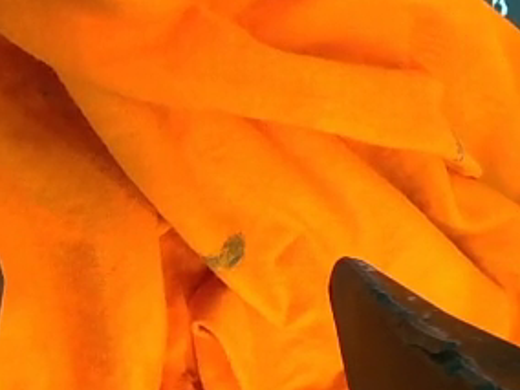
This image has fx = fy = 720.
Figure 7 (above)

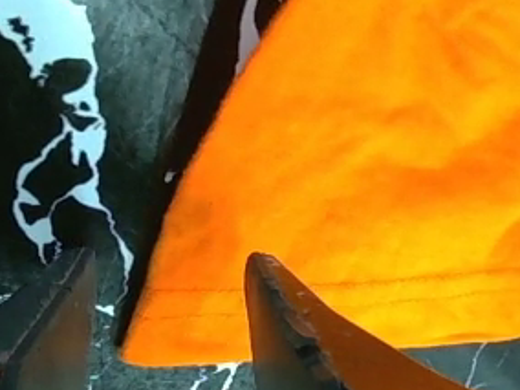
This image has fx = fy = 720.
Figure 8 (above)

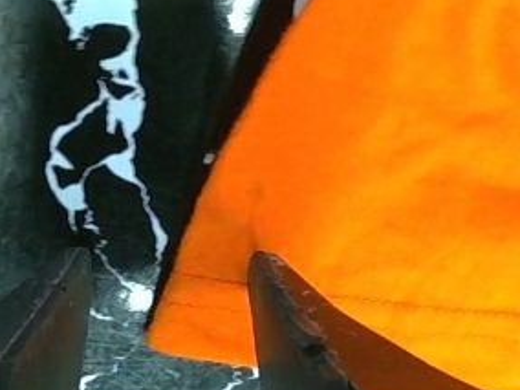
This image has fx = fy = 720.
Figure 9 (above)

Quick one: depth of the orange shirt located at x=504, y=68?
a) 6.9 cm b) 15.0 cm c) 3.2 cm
b
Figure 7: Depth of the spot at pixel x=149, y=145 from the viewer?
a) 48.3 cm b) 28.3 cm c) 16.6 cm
c
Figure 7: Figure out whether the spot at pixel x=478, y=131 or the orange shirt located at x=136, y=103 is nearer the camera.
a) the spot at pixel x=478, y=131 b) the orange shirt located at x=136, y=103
b
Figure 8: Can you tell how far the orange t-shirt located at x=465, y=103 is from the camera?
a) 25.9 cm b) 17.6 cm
b
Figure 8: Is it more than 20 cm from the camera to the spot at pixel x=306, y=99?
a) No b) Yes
a
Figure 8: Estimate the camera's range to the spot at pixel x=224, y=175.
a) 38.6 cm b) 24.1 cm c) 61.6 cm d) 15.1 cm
d
